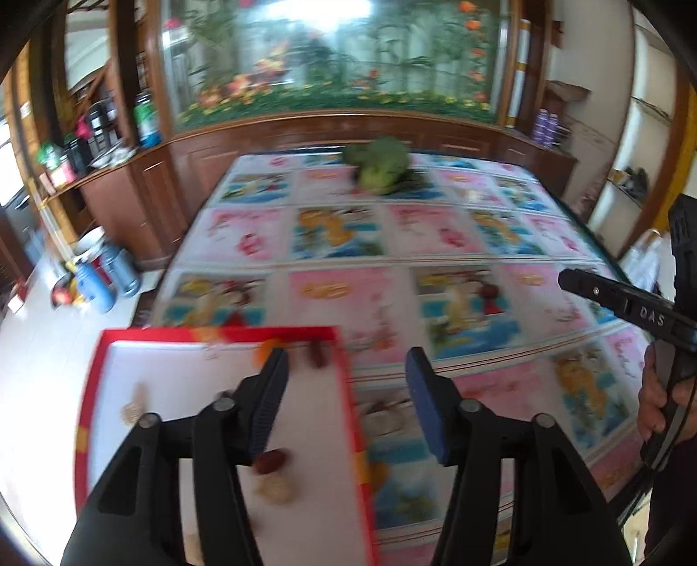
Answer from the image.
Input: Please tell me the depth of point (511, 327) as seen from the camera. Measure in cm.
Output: Somewhere near 26.5 cm.
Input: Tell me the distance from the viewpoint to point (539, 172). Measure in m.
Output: Depth: 1.144 m.
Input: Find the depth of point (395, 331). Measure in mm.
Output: Looks like 265 mm.
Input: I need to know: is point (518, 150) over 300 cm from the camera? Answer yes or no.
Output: No
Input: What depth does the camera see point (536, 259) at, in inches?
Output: Point (536, 259) sits about 13.7 in away.
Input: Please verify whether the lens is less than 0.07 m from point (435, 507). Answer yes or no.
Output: No
